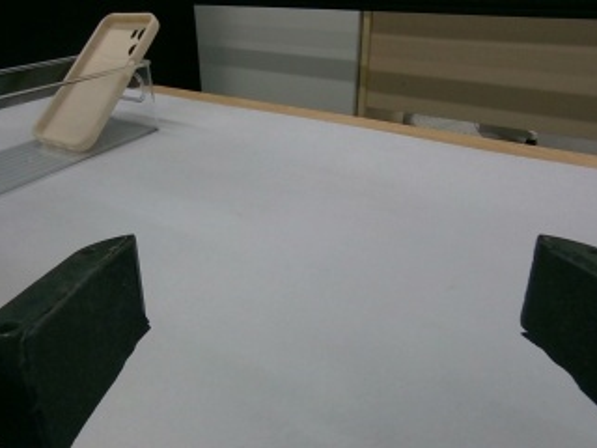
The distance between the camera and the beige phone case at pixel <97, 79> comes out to 15 inches.
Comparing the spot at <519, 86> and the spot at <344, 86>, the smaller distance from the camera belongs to the spot at <519, 86>.
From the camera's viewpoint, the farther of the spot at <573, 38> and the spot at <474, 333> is the spot at <573, 38>.
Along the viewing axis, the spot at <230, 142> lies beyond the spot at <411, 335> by 8 inches.
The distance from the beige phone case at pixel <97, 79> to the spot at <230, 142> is 5 inches.
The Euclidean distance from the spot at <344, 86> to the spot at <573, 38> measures 28 inches.
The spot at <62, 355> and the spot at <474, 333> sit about 7 inches from each other.
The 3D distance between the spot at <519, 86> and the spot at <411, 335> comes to 52 inches.
